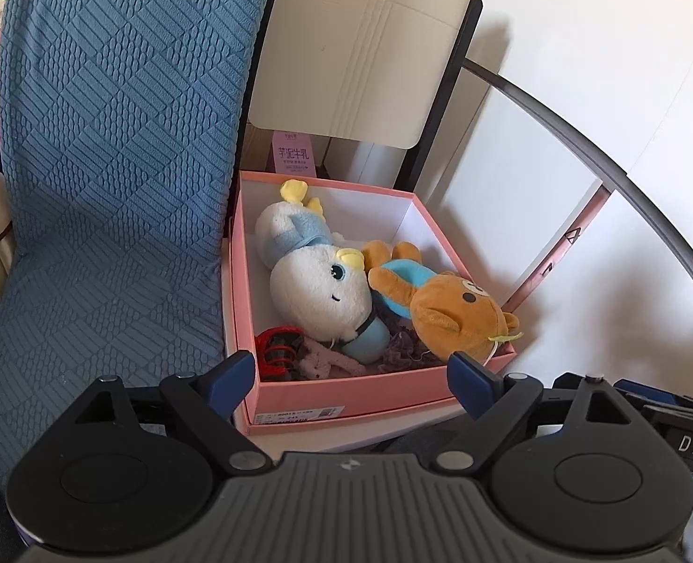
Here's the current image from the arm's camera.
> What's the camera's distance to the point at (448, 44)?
0.452m
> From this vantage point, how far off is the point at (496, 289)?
0.532m
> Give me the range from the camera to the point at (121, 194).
0.427m
